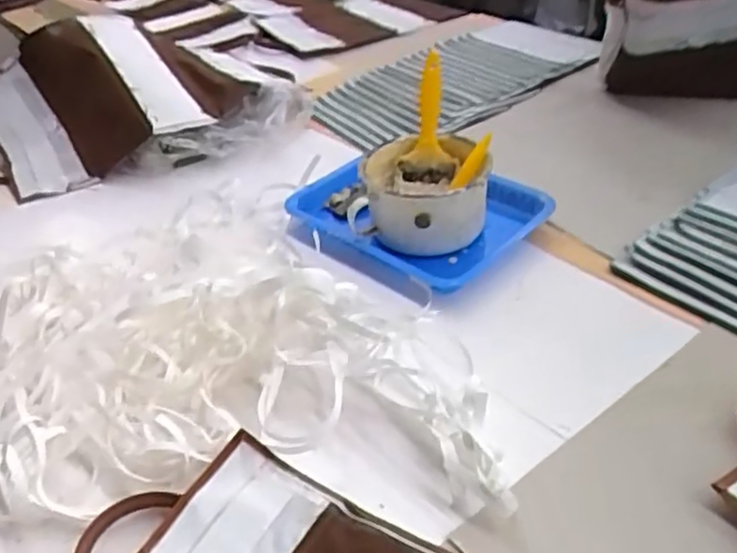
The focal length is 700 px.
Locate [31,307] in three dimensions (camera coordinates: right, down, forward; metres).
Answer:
(-0.324, 0.030, 0.668)

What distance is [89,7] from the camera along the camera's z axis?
1152 mm

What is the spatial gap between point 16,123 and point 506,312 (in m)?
0.818

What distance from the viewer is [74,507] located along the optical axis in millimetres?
558

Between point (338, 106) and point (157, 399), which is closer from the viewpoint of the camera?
point (157, 399)

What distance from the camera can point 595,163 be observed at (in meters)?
1.077

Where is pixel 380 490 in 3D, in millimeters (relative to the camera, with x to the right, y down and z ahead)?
(10, 174, 567)

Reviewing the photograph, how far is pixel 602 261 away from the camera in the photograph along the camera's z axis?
0.760 meters

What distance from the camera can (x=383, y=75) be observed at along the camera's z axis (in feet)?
3.970

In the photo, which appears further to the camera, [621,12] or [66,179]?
[66,179]

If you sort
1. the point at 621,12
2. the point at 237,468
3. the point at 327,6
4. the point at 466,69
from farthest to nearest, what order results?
the point at 327,6
the point at 466,69
the point at 621,12
the point at 237,468

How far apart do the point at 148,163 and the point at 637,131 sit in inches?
28.99

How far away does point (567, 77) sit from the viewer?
1.108 m

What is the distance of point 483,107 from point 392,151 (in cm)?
29.3

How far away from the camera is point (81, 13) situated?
3.698 feet

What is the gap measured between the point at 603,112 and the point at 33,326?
848 millimetres

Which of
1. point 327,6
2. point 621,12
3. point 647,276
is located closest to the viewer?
point 647,276

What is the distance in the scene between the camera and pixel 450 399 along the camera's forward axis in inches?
23.15

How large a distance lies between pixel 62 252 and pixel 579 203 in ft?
2.442

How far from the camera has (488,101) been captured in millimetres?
1078

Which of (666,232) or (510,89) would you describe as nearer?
(666,232)

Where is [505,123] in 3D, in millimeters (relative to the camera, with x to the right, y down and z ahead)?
(212, -237, 1074)

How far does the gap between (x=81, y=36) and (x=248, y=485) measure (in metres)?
0.773
